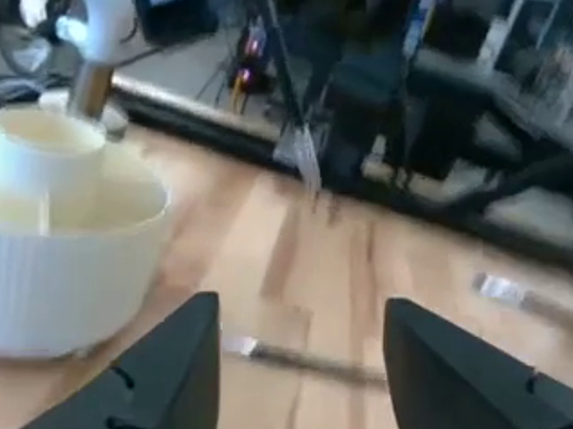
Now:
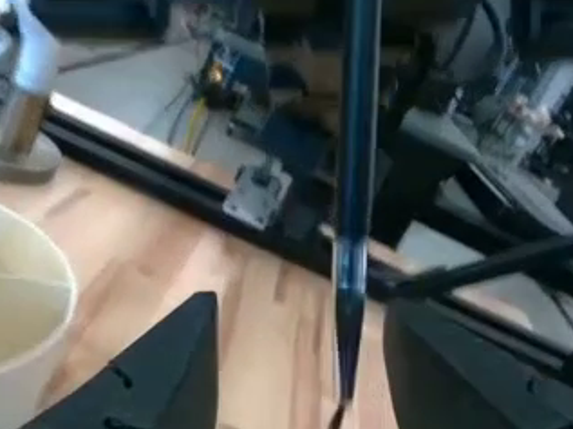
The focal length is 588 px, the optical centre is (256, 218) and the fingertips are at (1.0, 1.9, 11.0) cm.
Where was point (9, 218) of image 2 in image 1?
[110, 142]
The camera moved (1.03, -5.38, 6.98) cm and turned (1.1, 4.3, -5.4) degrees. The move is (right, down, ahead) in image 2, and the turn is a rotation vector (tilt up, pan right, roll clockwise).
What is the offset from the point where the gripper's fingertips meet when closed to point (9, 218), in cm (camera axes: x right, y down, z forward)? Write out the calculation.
Same point in image 1: (110, 142)
Lens distortion: small
Corrected for the turn = (110, 142) rotated by (-1.1, -4.3, 5.4) degrees = (70, 136)
Parallax in y = 136 - 218 = -82 px
Pixels from centre = 136 - 218 = -82 px
Depth = (focal length * move down - pixels from centre * move ahead) / parallax = (588 * (-5.38) - (-82) * 6.98) / (-82) = (-3163.44 - (-572.36)) / (-82) = -2591.08 / (-82) = 31.6 cm
Right of the camera = (x - centre x) * depth / focal length = (9 - 256) * 31.6 / 588 = -13.3 cm
Down from the camera = (y - centre y) * depth / focal length = (218 - 218) * 31.6 / 588 = 0.0 cm
Offset = (right, down, depth) - fingertips = (-13.3, 0.0, 31.6) - (1.0, 1.9, 11.0) = (-14.3, -1.9, 20.6) cm
If I closed now, would that point be between the fingertips? no
